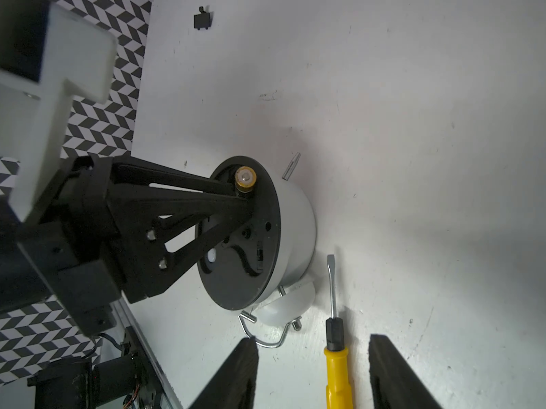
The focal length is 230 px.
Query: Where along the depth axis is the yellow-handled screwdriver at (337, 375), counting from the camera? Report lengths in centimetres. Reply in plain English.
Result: Its depth is about 15.4 centimeters.
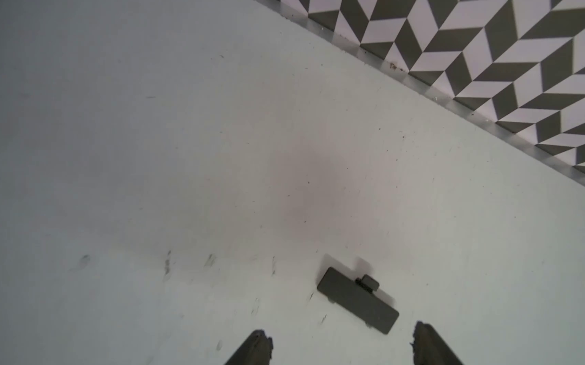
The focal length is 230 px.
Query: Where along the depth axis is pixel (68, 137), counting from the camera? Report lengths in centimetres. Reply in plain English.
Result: Its depth is about 16.7 centimeters.
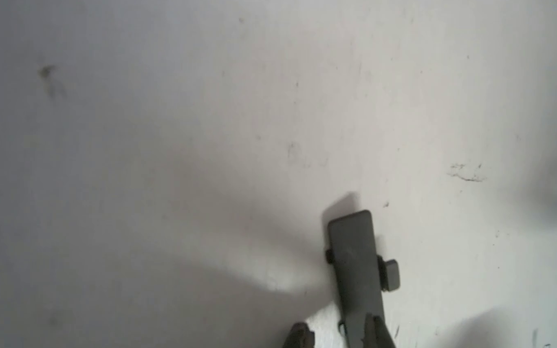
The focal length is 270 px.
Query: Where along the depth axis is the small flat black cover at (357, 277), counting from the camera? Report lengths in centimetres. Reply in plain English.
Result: Its depth is about 10.5 centimeters.
